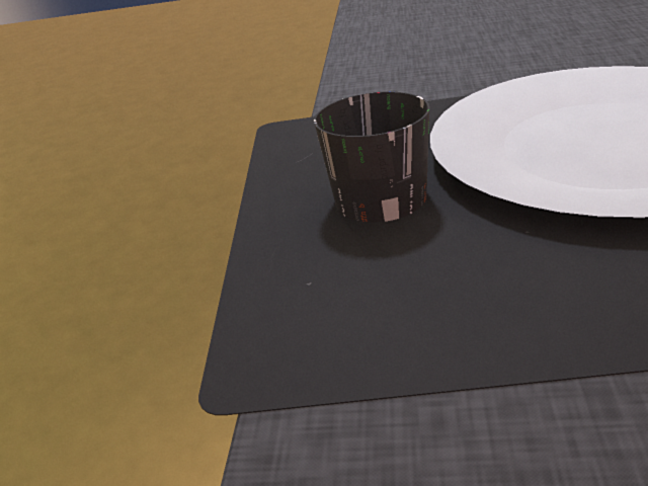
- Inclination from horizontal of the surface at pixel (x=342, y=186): 84 deg
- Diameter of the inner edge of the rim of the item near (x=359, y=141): 6.6 cm
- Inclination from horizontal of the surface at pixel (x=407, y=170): 85 deg
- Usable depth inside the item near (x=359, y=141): 5.3 cm
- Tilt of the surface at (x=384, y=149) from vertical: 5 deg
